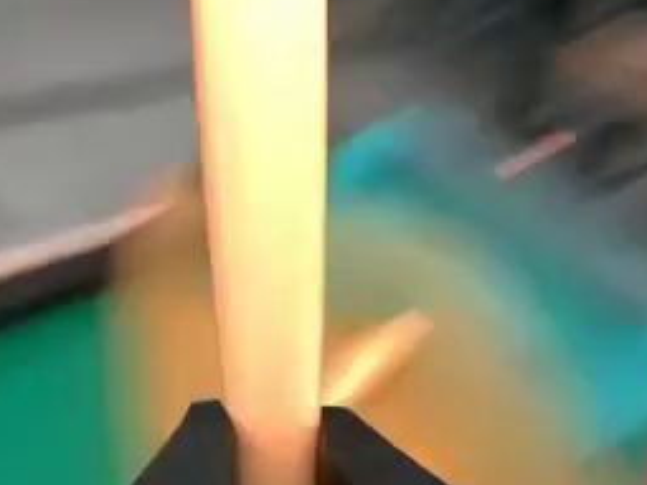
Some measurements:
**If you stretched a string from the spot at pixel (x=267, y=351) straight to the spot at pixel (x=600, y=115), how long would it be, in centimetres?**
370.2

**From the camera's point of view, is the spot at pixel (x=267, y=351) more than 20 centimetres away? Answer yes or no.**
no

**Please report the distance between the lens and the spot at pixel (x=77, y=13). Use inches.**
123.3

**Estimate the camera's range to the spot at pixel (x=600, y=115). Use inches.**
141.2

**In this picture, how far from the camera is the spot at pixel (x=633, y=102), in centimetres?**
351.3

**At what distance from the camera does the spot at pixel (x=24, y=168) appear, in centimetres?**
209.1

